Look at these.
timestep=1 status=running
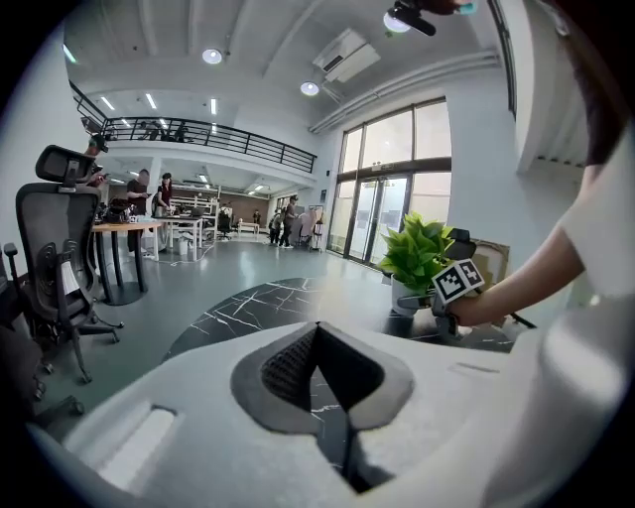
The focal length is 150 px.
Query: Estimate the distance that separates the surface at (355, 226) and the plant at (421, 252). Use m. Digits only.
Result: 4.20
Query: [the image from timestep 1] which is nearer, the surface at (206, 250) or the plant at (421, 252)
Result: plant at (421, 252)
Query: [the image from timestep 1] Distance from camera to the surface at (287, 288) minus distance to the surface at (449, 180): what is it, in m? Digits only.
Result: -1.89
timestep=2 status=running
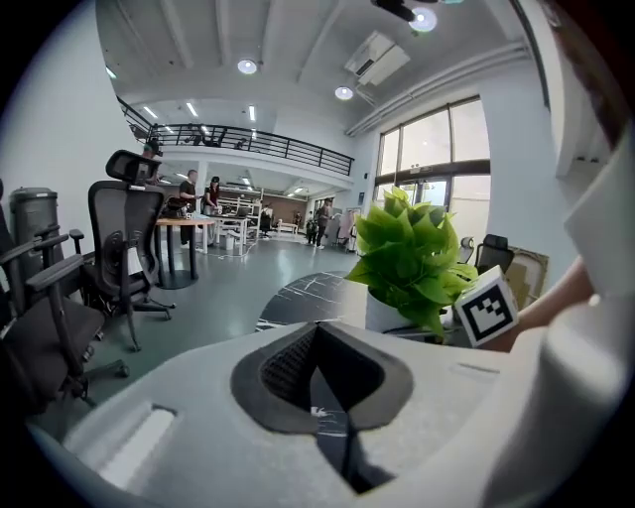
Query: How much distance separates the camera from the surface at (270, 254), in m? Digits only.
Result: 3.31
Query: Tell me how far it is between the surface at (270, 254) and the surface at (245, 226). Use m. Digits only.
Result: 1.05
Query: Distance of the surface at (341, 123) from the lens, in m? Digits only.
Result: 4.71
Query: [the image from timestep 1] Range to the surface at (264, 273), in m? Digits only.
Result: 2.41
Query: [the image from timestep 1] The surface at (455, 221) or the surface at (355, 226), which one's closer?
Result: surface at (455, 221)
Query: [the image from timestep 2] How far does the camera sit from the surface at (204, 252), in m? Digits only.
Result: 2.55
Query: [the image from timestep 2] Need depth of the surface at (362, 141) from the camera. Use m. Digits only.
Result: 4.80
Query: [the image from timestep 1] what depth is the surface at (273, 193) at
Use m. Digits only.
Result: 6.07
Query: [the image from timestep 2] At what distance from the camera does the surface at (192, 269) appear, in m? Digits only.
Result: 1.55
